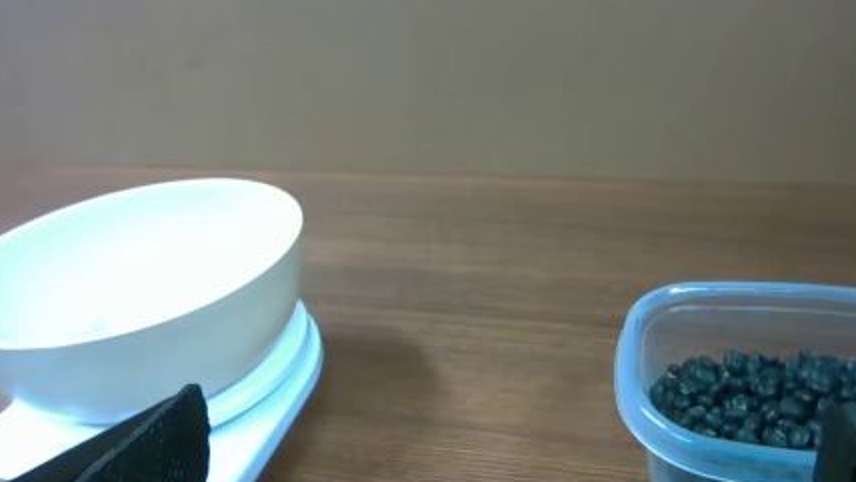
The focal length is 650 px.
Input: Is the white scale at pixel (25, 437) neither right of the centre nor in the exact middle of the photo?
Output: yes
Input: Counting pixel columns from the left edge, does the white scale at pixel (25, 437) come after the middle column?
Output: no
